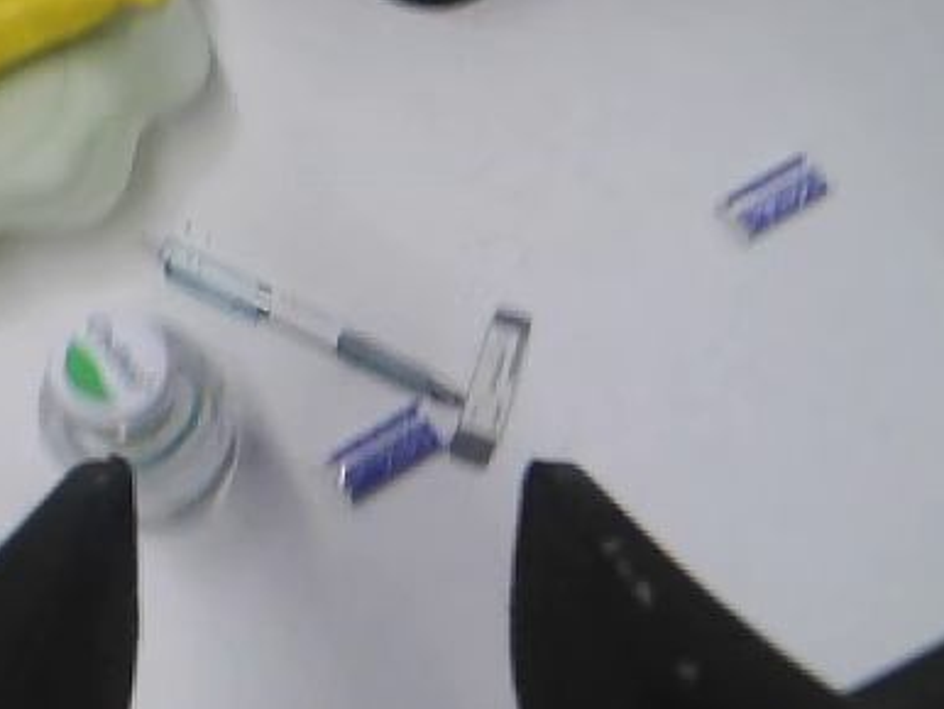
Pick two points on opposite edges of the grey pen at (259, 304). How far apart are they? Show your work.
Physical span: about 13.8 cm
Opposite edges: (153, 248), (452, 405)
Span in the image = sqrt((452 - 153)^2 + (405 - 248)^2) = 338 px
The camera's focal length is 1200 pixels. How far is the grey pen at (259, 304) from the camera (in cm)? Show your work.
Distance = focal length * physical span / span in the image = 1200 * 13.8 / 338 = 49.0 cm
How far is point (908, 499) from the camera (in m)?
0.473
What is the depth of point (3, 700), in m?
0.076
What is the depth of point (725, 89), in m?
0.532
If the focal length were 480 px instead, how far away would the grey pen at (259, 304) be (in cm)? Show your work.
Distance = focal length * physical span / span in the image = 480 * 13.8 / 338 = 19.6 cm
